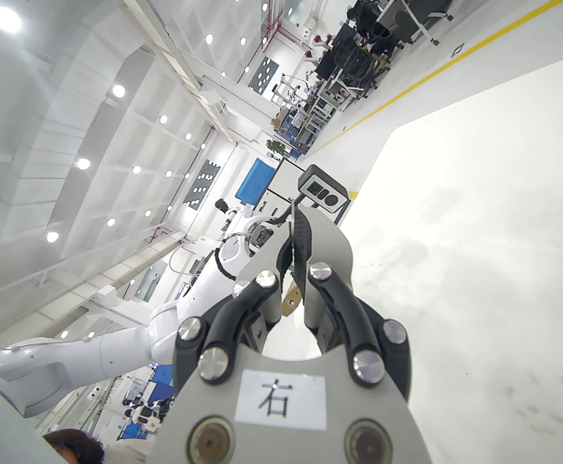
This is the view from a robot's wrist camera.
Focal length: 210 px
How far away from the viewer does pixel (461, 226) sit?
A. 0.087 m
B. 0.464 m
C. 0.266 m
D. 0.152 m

C.

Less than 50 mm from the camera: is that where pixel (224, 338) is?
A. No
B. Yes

A.

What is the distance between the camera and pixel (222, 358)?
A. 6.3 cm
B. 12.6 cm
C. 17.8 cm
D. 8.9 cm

A.

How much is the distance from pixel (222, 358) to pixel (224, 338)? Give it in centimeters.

0.6 cm

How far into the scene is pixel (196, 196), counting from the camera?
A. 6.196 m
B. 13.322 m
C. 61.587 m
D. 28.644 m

A.

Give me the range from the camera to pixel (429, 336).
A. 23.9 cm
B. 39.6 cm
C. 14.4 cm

A.

